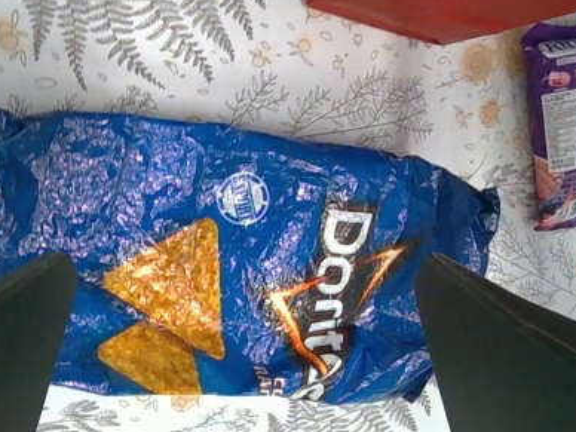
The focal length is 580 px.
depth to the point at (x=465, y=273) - 12.9 centimetres.
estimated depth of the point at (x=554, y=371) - 8.6 centimetres.
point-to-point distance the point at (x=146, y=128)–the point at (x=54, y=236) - 6.9 centimetres.
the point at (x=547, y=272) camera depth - 48.5 centimetres.
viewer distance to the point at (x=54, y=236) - 27.4 centimetres.
